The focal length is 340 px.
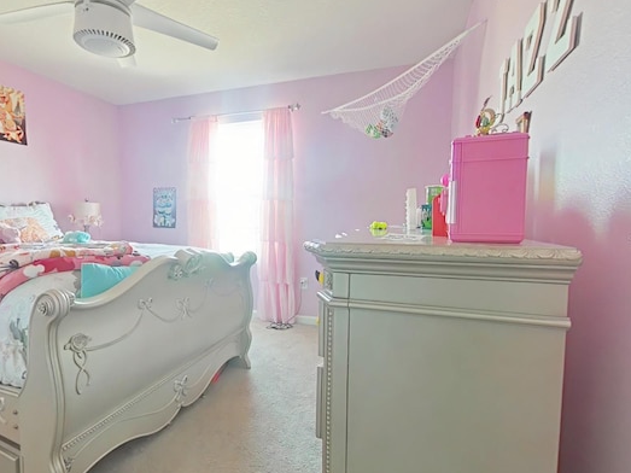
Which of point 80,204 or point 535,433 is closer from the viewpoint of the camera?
point 535,433

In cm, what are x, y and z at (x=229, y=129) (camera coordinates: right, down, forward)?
(-96, -118, 373)

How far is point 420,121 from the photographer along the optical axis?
128 inches

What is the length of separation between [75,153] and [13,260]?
2941 mm

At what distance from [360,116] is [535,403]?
89.4 inches

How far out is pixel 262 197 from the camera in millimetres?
3540

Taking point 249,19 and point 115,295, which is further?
point 249,19

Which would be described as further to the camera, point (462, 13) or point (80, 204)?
point (80, 204)

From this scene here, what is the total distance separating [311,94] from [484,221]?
3.10 metres

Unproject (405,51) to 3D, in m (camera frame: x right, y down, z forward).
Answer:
(0.74, -1.55, 2.97)

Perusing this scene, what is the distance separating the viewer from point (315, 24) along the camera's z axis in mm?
2491

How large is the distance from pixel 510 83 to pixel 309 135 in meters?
2.34

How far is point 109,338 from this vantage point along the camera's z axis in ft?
4.10

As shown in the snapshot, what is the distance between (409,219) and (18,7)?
2.85 metres

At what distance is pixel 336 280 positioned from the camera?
717mm

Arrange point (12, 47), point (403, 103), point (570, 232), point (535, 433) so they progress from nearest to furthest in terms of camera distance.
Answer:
point (535, 433) < point (570, 232) < point (403, 103) < point (12, 47)

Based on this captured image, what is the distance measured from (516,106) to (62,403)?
6.03ft

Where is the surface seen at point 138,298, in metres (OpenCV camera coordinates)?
(-0.76, 0.26, 1.39)

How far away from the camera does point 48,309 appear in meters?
0.98

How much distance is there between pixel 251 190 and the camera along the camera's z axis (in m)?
3.69

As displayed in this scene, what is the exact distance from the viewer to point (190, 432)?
1.69m

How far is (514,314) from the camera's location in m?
0.62

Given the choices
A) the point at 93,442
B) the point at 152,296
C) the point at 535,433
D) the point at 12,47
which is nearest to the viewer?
the point at 535,433
